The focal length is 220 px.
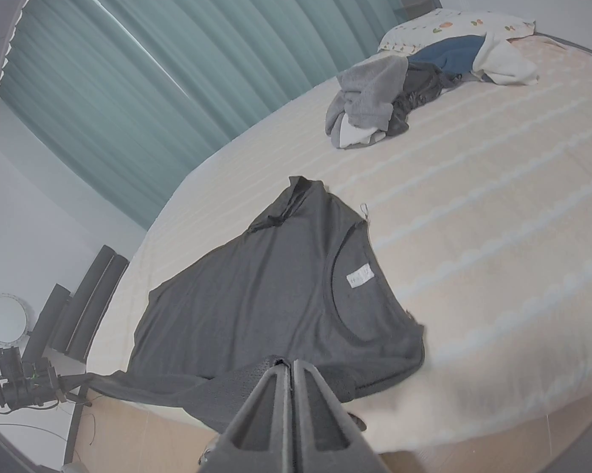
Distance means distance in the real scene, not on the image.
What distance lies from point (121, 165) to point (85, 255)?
1001 mm

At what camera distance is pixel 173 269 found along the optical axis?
1.971 ft

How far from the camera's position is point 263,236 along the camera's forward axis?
430mm

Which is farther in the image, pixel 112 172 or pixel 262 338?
pixel 112 172

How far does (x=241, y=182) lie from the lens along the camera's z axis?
2.384 feet

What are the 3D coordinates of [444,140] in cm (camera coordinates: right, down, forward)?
(25.9, -17.0, 32.8)

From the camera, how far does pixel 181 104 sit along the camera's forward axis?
1.408m

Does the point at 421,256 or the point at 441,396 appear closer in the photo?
the point at 441,396

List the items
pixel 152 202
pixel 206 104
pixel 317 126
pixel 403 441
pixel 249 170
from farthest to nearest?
pixel 152 202, pixel 206 104, pixel 249 170, pixel 317 126, pixel 403 441

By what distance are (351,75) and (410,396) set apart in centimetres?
57.7

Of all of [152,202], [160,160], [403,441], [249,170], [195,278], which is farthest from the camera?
[152,202]

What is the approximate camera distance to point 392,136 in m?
0.417

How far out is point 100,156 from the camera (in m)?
1.575

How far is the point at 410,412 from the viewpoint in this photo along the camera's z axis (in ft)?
0.475

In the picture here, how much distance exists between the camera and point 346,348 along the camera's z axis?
21.3 cm

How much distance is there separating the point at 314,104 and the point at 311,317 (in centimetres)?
91.2

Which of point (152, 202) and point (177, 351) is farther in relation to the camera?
point (152, 202)

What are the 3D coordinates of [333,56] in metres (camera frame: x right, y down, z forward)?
(0.266, -1.231, 1.260)

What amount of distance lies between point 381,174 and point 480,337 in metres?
0.287

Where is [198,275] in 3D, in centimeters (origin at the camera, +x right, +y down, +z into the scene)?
(-22.8, 8.9, 48.1)

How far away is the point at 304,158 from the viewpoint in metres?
0.566

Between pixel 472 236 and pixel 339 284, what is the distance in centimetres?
17.0

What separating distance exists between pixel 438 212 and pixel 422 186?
58mm
